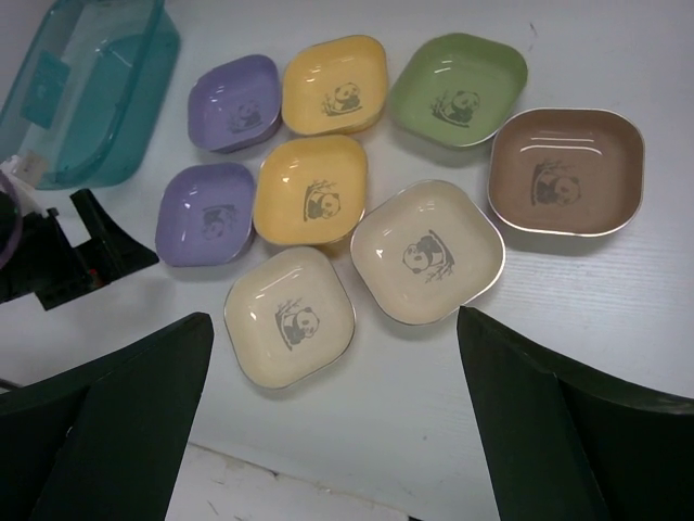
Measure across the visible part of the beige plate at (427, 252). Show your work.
Real size: about 14.8 cm
Edges: (370, 288), (483, 215)
Apparent size = sqrt((483 - 370)^2 + (288 - 215)^2) = 135 px
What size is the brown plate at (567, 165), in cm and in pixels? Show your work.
Real size: about 13.8 cm
Edges: (563, 233), (569, 109)
Apparent size = sqrt((569 - 563)^2 + (233 - 109)^2) = 124 px
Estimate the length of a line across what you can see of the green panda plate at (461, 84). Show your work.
Real size: about 13.7 cm
Edges: (430, 138), (484, 39)
Apparent size = sqrt((484 - 430)^2 + (138 - 39)^2) = 113 px
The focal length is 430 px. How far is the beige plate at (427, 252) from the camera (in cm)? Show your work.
Distance = focal length * real size / apparent size = 430 * 14.8 / 135 = 47.1 cm
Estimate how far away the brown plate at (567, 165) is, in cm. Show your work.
Distance = focal length * real size / apparent size = 430 * 13.8 / 124 = 47.9 cm
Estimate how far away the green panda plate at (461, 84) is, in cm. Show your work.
Distance = focal length * real size / apparent size = 430 * 13.7 / 113 = 52.1 cm
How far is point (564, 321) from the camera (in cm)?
42.1
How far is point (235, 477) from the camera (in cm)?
46.6
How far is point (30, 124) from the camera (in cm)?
69.2
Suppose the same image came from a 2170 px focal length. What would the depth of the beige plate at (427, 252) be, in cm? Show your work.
Distance = focal length * real size / apparent size = 2170 * 14.8 / 135 = 237.9 cm
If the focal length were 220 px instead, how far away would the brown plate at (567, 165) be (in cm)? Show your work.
Distance = focal length * real size / apparent size = 220 * 13.8 / 124 = 24.5 cm
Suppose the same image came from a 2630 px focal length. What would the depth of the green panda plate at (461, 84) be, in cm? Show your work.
Distance = focal length * real size / apparent size = 2630 * 13.7 / 113 = 318.9 cm
